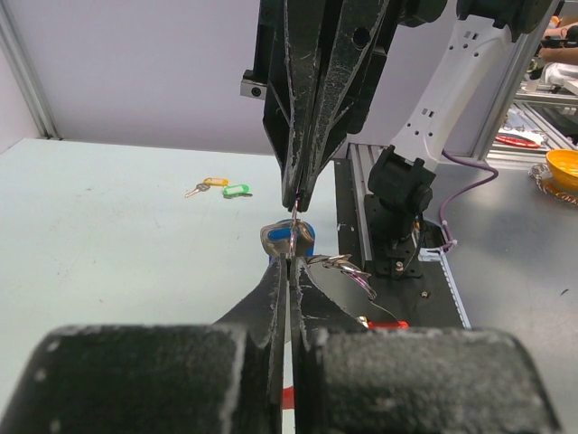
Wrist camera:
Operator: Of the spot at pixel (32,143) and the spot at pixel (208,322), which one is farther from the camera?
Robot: The spot at pixel (32,143) is more distant.
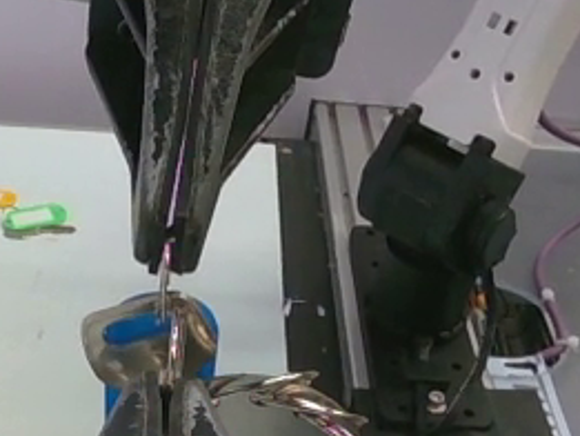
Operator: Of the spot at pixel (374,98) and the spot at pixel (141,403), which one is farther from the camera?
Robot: The spot at pixel (374,98) is more distant.
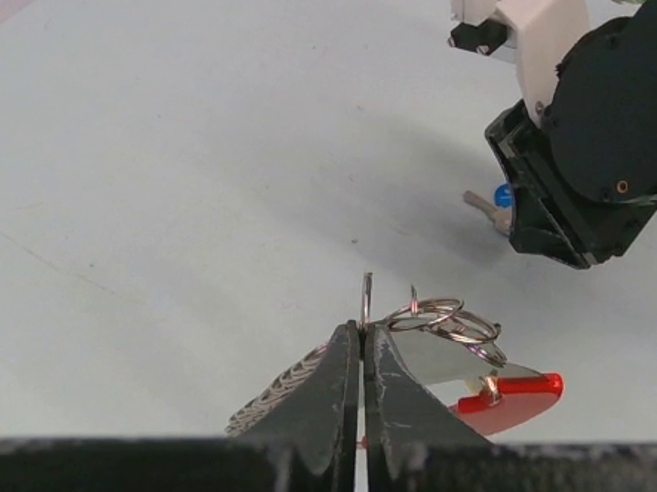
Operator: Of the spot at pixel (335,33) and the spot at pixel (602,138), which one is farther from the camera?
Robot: The spot at pixel (335,33) is more distant.
